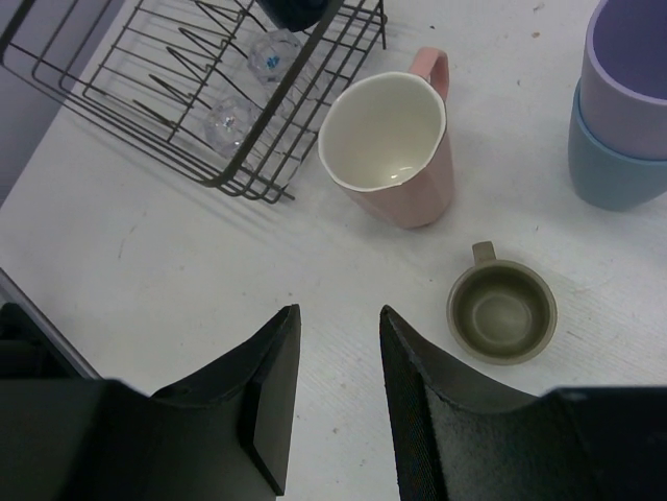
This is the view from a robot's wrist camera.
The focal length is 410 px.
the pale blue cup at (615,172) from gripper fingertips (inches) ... 7
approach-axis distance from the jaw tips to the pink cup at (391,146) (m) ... 0.18
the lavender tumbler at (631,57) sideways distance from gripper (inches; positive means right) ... 6
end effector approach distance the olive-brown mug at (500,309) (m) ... 0.08
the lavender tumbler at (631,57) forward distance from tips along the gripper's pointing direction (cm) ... 13
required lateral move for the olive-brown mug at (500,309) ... right
